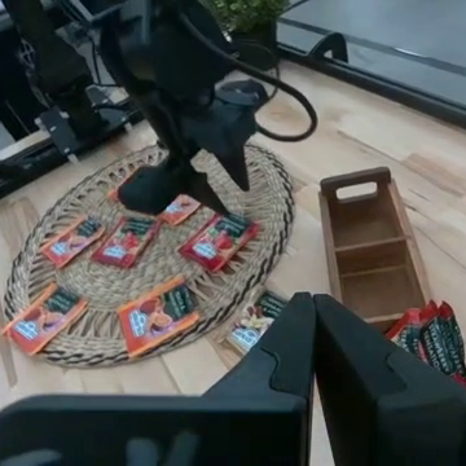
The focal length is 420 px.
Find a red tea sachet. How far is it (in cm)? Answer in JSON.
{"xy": [216, 241], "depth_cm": 47.7}
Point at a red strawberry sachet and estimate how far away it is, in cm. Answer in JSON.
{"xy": [423, 332], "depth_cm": 29.2}
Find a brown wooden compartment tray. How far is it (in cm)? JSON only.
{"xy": [372, 254], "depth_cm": 38.1}
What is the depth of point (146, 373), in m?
0.392
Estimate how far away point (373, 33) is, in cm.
278.8
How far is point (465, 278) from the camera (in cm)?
38.3
